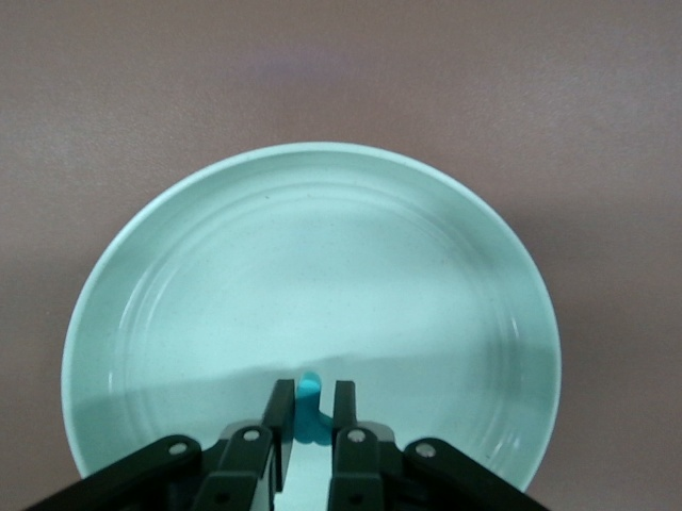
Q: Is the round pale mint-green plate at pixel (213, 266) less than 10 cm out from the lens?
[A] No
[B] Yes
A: A
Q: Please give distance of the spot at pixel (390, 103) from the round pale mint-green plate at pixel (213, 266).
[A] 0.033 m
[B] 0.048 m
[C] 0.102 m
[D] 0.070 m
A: C
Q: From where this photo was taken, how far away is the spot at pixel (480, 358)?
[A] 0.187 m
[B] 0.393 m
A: A
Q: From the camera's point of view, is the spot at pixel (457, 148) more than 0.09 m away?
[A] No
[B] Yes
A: B
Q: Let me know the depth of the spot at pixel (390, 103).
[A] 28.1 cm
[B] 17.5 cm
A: B
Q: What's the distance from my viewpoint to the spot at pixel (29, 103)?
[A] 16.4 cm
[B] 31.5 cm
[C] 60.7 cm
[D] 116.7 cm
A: A
